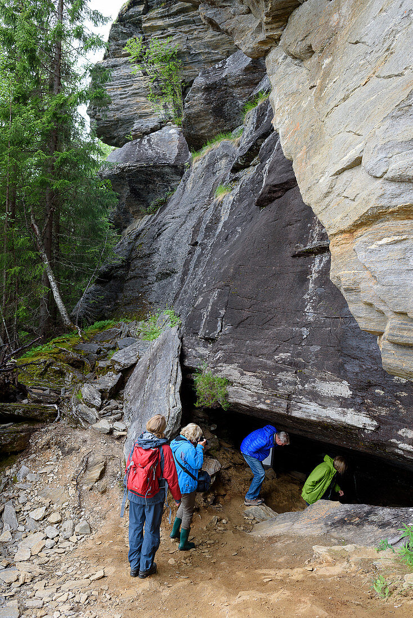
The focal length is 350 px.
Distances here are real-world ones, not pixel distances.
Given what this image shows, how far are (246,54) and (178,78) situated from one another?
13.4 meters

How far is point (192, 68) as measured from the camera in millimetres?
17234

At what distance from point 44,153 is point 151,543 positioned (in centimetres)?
1283

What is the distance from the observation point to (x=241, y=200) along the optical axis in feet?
31.3

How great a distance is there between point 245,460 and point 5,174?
1205 cm

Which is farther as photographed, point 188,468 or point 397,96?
point 188,468

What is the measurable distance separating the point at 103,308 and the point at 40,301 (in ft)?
7.80

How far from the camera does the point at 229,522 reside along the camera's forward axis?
629cm

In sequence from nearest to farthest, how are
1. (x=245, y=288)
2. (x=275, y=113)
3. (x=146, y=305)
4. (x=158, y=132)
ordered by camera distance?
(x=275, y=113) < (x=245, y=288) < (x=146, y=305) < (x=158, y=132)

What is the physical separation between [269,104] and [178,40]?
1086 centimetres

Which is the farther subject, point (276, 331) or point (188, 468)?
point (276, 331)

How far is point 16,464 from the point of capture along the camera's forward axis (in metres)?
6.99

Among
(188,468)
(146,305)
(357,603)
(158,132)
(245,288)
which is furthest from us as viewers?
(158,132)

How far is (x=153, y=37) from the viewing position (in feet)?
58.5

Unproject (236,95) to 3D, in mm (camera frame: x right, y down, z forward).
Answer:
(1148, -8320, 13500)

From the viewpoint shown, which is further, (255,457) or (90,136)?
(90,136)

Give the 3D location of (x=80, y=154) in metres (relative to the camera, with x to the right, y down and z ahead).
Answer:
(-4.74, -5.82, 13.05)

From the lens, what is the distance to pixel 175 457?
5.14 meters

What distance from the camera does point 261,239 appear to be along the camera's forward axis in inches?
299

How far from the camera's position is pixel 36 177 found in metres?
12.3

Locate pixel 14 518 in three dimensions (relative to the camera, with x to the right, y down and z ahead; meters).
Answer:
(-3.31, 3.61, 5.98)

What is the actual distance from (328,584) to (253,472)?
351 cm

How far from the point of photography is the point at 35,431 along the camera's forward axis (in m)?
7.65
